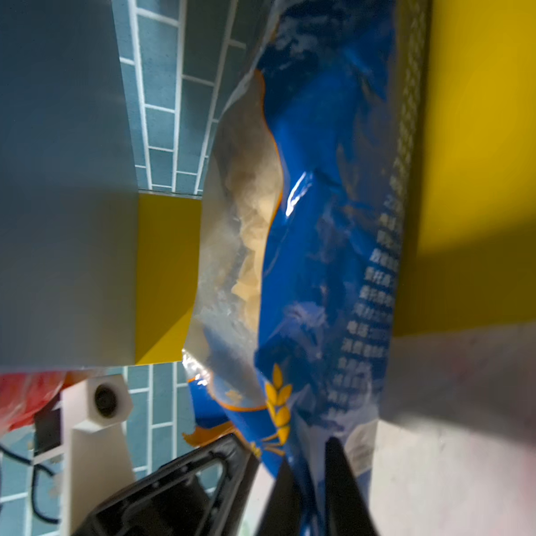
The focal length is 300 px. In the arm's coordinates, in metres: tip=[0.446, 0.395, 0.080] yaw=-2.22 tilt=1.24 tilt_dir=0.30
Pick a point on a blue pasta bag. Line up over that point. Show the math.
Blue pasta bag: pixel (328, 186)
Spot straight below the gripper: (452, 423)
Gap right in the picture ≈ 0.013 m (measured parallel to the ground, though from here the point appears left of the landing spot)
Gap up in the picture ≈ 0.075 m
Picture right, in the arm's axes = (cos(yaw), sin(yaw)) = (cos(-2.22), sin(-2.22)) = (-0.605, -0.797)
Picture up, in the arm's axes = (-sin(yaw), cos(yaw)) = (0.797, -0.605)
Move = gap right × picture right + gap up × picture up = 0.013 × (-0.605, -0.797) + 0.075 × (0.797, -0.605) = (0.052, -0.056) m
Target = tip + move = (0.446, 0.395) + (0.052, -0.056) = (0.498, 0.339) m
Length of the move = √(0.052² + (-0.056)²) = 0.076 m
Already lined up (within 0.02 m)? 0.076 ≥ 0.02, so no
